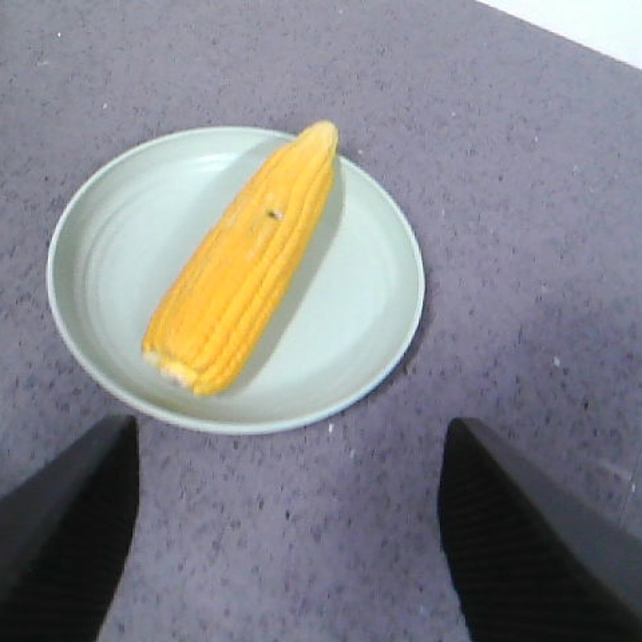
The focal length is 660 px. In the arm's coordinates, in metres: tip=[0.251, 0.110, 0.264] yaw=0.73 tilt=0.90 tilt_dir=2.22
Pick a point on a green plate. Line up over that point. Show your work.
Green plate: at (363, 294)
Going straight down, the gripper lands at: (247, 577)
Error right in the image ~ 0.055 m
Error up in the image ~ 0.140 m
Image right, in the arm's axes = (cos(yaw), sin(yaw)) = (cos(0.73), sin(0.73)) = (0.745, 0.667)
Image up, in the arm's axes = (-sin(yaw), cos(yaw)) = (-0.667, 0.745)
Move = error right * image right + error up * image up = 0.055 * (0.745, 0.667) + 0.140 * (-0.667, 0.745) = (-0.052, 0.141) m
New position = tip + move = (0.251, 0.110) + (-0.052, 0.141) = (0.199, 0.251) m
Distance to move = sqrt((-0.052)**2 + 0.141**2) = 0.150 m
Already lined up (within 0.02 m)? 0.150 >= 0.02, so no
